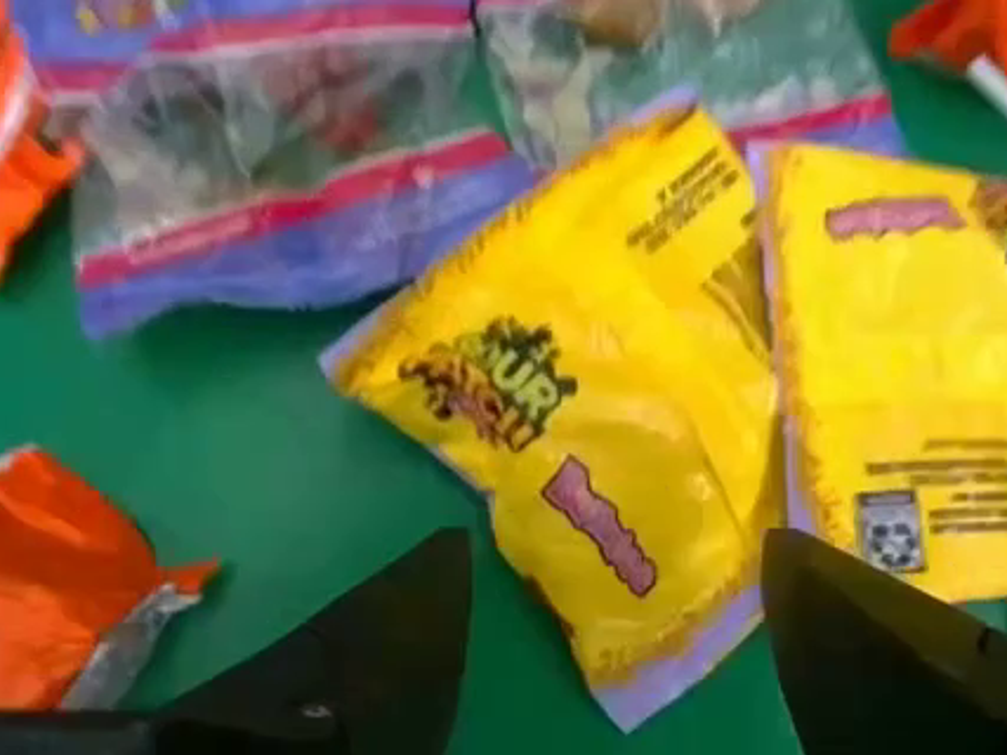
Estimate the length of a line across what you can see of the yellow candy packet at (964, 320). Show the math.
True size ≈ 7.5 cm
Endpoints: (950, 171), (992, 596)
Size in pixels = √((992 − 950)² + (596 − 171)²) = 427 px
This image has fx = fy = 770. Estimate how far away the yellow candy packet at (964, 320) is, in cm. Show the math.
Distance = focal length × true size / size in pixels = 770 × 7.5 / 427 = 13.5 cm
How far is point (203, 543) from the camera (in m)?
0.115
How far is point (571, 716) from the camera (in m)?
0.118
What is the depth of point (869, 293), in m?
0.128
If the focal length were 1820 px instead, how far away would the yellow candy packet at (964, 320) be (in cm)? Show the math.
Distance = focal length × true size / size in pixels = 1820 × 7.5 / 427 = 32.0 cm
